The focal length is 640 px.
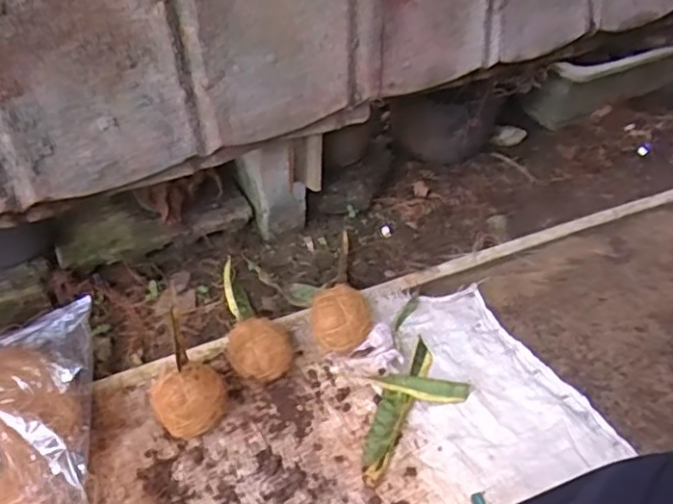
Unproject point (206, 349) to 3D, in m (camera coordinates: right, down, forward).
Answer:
(-0.175, 0.131, 0.861)

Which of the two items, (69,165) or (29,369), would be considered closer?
(69,165)

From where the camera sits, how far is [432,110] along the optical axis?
3.554 ft

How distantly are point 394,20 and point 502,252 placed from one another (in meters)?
0.431

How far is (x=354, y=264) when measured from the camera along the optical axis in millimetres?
1002

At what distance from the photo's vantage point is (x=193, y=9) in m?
0.631

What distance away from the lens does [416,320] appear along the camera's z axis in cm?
94.0

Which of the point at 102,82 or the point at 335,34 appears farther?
the point at 335,34

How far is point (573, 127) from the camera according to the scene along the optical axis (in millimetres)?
1199

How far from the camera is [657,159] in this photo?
1230 mm

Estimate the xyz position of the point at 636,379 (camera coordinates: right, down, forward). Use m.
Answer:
(0.426, 0.181, 0.905)

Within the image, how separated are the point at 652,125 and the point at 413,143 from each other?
1.606 ft

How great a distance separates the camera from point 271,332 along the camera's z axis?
2.701ft

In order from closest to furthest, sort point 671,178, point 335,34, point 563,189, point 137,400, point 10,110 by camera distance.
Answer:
point 10,110 → point 335,34 → point 137,400 → point 563,189 → point 671,178

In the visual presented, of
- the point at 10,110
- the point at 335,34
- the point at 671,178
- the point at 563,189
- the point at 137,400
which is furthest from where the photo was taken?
the point at 671,178

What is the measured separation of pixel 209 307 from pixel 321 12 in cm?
44.5

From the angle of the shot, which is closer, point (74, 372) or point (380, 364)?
point (74, 372)

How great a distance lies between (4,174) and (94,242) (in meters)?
0.322

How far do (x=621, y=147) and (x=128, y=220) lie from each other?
0.912m

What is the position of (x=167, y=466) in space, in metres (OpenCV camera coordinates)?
(-0.200, 0.253, 0.754)

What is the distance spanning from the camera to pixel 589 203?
44.48 inches

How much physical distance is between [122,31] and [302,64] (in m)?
0.203

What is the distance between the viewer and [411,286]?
3.151 ft
